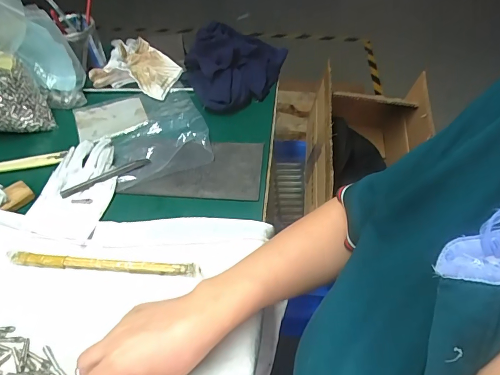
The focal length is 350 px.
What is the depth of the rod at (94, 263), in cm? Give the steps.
Opposite edges: (9, 257), (201, 270)
Real span ~ 21.9 cm
Span in the image = sqrt((201 - 9)**2 + (270 - 257)**2) = 192 px
Distance from the camera = focal length * real span / span in the image = 350 * 21.9 / 192 = 39.9 cm
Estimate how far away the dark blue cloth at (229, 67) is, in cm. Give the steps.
Opposite edges: (186, 55), (270, 89)
Real span ~ 16.3 cm
Span in the image = sqrt((270 - 186)**2 + (89 - 55)**2) = 91 px
Distance from the camera = focal length * real span / span in the image = 350 * 16.3 / 91 = 62.7 cm
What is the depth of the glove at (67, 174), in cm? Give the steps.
Opposite edges: (108, 137), (44, 234)
Real span ~ 15.8 cm
Span in the image = sqrt((108 - 44)**2 + (234 - 137)**2) = 116 px
Distance from the camera = focal length * real span / span in the image = 350 * 15.8 / 116 = 47.7 cm
